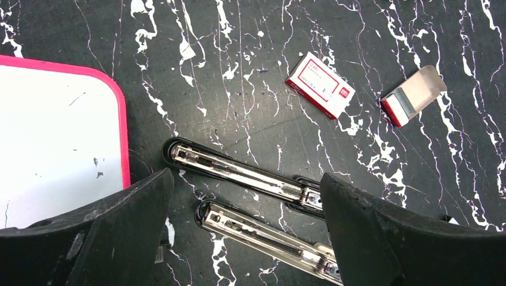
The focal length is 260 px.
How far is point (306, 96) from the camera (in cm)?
27.8
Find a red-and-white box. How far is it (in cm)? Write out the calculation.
Position in the image: (313, 80)
Opposite edges: (296, 66), (346, 106)
Size in the image = sqrt((346 - 296)^2 + (106 - 66)^2) = 64 px
Real size: about 7.0 cm
Depth = focal length * real size / size in the image = 260 * 7.0 / 64 = 28.4 cm
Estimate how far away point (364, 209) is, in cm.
9.2
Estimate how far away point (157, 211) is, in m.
0.127
